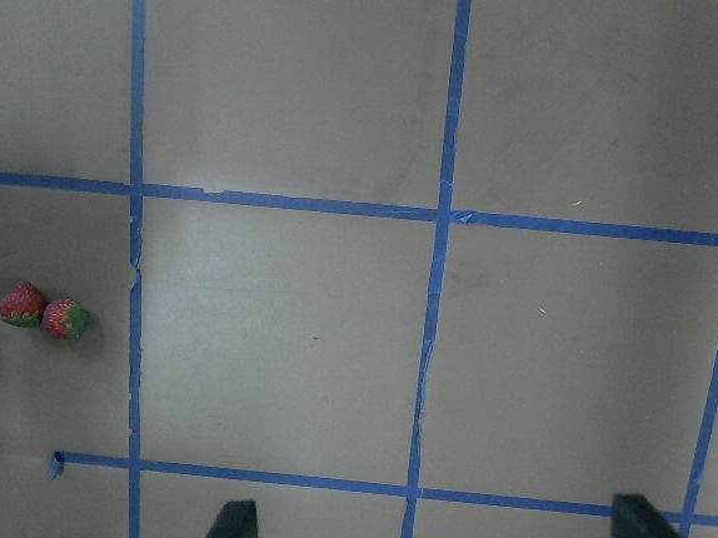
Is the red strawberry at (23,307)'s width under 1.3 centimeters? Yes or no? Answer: No
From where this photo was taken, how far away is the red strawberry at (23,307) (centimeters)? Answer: 46 centimeters.
